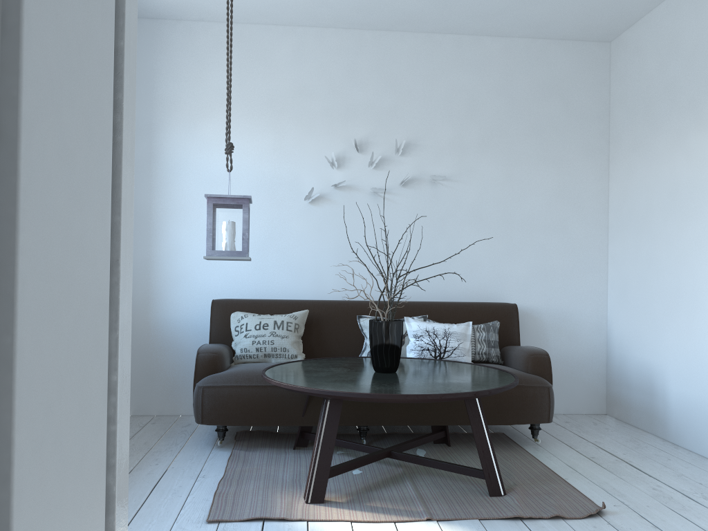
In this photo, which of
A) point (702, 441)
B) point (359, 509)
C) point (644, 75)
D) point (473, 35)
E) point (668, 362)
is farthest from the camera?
point (473, 35)

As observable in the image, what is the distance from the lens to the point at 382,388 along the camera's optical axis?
2.70 meters

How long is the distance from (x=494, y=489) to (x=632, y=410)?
1.97 m

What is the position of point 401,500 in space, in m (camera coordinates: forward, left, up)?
(2.71, -0.21, -0.99)

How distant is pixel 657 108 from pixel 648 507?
8.48 feet

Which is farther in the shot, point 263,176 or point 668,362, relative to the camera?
point 263,176

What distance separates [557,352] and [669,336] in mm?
893

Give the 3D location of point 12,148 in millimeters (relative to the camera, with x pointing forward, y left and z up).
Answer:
(434, 242, 91)

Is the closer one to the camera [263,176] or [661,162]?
[661,162]

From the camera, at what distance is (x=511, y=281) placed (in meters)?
4.56

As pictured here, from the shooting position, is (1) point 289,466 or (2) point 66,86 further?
(1) point 289,466

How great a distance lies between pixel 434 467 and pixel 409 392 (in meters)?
0.60

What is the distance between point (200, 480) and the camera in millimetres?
2936

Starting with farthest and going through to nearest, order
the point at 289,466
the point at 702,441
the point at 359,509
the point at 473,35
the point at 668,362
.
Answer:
1. the point at 473,35
2. the point at 668,362
3. the point at 702,441
4. the point at 289,466
5. the point at 359,509

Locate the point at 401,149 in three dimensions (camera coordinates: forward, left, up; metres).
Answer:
(4.45, -0.34, 0.92)

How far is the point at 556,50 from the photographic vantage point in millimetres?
4607

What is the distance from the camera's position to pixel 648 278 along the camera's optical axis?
408 cm

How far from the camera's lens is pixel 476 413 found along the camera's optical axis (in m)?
2.85

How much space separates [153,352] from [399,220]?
2.00 meters

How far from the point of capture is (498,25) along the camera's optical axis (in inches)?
173

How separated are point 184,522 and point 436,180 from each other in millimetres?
2969

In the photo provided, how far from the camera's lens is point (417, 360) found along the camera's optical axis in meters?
3.68

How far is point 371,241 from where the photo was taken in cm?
447
